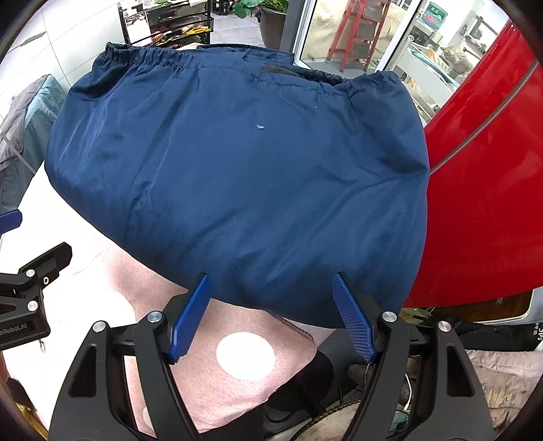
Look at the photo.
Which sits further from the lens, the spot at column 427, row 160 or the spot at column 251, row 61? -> the spot at column 251, row 61
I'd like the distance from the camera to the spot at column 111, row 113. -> approx. 17.2 centimeters
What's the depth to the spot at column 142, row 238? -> approx. 15.7 centimeters
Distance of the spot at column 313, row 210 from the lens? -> approx. 16.3 centimeters
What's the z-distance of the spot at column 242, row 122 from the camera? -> approx. 17.7 centimeters
